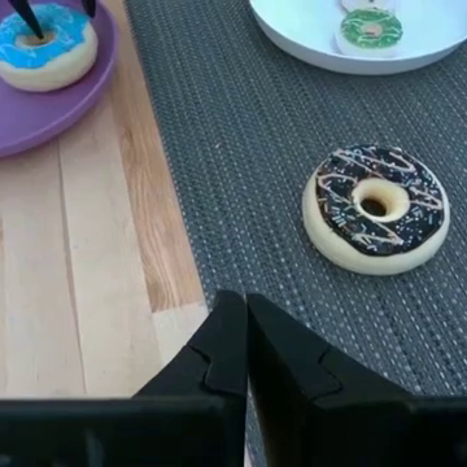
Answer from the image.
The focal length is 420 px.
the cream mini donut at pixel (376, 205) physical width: 3.2 inches
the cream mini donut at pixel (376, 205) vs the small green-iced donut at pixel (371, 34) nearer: the cream mini donut
